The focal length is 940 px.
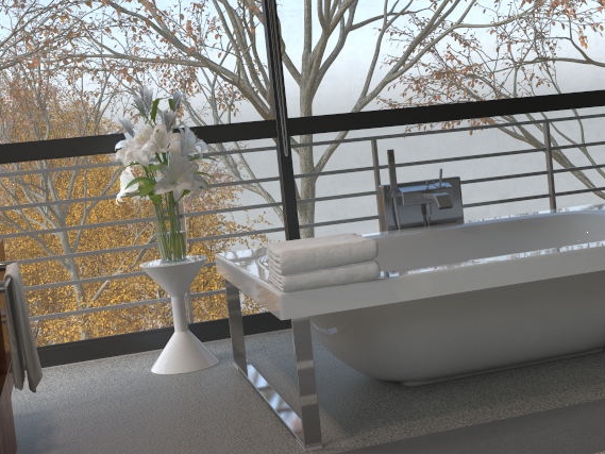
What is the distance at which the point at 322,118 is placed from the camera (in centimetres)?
488

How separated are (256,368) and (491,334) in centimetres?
116

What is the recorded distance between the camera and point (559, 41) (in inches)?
271

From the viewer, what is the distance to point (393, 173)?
439cm

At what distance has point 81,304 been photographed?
1464 inches

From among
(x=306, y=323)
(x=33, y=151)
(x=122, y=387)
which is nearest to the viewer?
(x=306, y=323)

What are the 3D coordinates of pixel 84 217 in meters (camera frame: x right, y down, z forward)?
(-8.47, -0.39, 37.52)

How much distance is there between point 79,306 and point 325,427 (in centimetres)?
3397

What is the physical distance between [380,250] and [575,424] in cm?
146

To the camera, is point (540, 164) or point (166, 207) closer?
point (166, 207)

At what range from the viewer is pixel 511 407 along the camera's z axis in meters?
3.17

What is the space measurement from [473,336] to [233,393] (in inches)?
39.2

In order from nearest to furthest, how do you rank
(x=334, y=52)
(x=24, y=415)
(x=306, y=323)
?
1. (x=306, y=323)
2. (x=24, y=415)
3. (x=334, y=52)

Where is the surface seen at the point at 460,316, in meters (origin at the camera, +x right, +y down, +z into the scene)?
(0.56, 0.32, 3.34)

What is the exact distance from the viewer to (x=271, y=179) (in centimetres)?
772

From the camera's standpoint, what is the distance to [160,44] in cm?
639

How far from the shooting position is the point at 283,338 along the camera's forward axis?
469 cm

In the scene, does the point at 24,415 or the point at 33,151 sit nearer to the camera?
the point at 24,415

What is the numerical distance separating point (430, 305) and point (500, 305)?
0.28m

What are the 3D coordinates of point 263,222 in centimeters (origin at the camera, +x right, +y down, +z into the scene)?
(-26, -3, 626)

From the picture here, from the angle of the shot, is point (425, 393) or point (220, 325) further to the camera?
point (220, 325)

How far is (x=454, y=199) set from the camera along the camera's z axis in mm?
4509

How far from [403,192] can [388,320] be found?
3.91 ft
